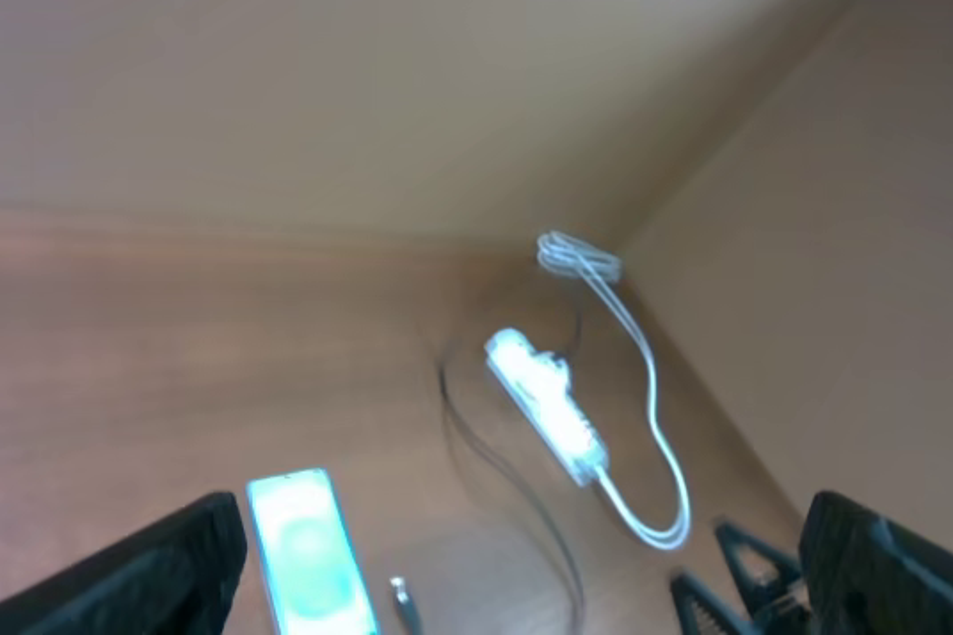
Please report the left/right offset of the phone from the gripper. -> Estimate: 17.2 cm to the left.
Report the depth value at the phone. -> Looks like 45.3 cm.
In the hand cam, gripper up or down to aim squarely at the phone? -> Down.
